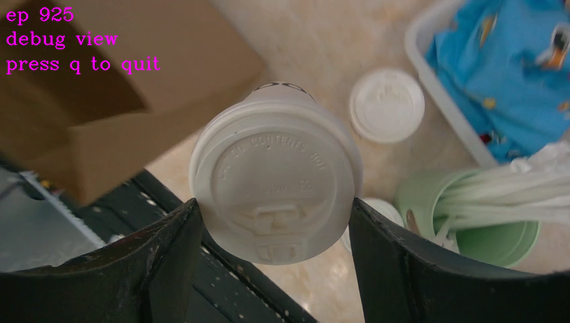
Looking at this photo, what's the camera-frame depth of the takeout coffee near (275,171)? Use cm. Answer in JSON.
{"answer_cm": 13.8}
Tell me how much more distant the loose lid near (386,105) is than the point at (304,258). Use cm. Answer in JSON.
{"answer_cm": 19.0}
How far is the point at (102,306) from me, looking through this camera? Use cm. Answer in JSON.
{"answer_cm": 6.1}
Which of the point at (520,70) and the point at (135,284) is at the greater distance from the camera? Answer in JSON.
{"answer": "point at (520,70)"}
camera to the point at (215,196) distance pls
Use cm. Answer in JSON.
{"answer_cm": 14.2}
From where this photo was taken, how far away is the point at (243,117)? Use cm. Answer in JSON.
{"answer_cm": 12.8}
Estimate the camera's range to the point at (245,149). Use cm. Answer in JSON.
{"answer_cm": 13.2}
